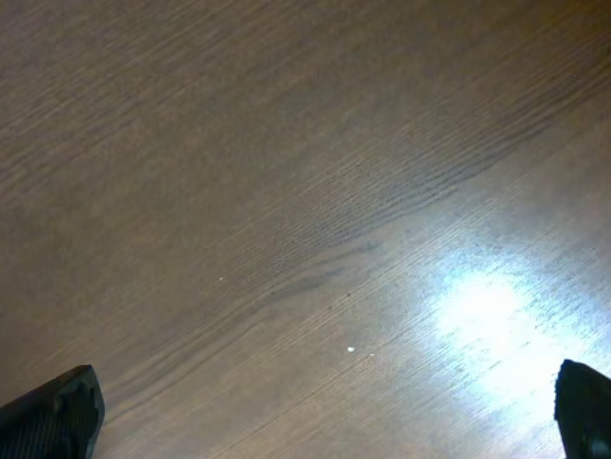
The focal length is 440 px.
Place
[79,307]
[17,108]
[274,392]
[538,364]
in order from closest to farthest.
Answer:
1. [17,108]
2. [79,307]
3. [274,392]
4. [538,364]

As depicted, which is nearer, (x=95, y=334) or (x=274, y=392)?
(x=95, y=334)

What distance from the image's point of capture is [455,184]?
0.342 metres

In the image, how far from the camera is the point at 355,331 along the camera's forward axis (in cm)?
34.9

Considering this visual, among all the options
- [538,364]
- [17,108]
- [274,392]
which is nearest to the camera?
[17,108]

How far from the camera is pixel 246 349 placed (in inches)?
13.23

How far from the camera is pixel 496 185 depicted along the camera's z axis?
0.348 m

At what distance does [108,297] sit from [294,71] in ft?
0.674

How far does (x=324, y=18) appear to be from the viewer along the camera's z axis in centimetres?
30.6

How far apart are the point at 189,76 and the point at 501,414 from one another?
0.376m

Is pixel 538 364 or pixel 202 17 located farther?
pixel 538 364

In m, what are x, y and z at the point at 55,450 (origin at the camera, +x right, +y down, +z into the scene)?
(-0.046, 0.041, 0.081)

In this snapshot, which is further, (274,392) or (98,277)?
(274,392)

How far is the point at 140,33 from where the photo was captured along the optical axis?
0.946 ft

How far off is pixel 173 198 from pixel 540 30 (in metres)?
0.303

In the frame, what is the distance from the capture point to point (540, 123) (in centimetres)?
34.6

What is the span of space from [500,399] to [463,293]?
10.8 centimetres

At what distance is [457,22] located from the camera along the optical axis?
322 mm

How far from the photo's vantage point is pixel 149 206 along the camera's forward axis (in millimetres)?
307

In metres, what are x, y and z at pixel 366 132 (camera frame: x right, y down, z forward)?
(0.045, -0.071, 0.324)

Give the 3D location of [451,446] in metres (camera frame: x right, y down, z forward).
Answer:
(0.128, 0.189, 0.382)

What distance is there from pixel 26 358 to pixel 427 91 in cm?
34.6

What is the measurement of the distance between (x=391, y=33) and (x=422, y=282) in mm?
189
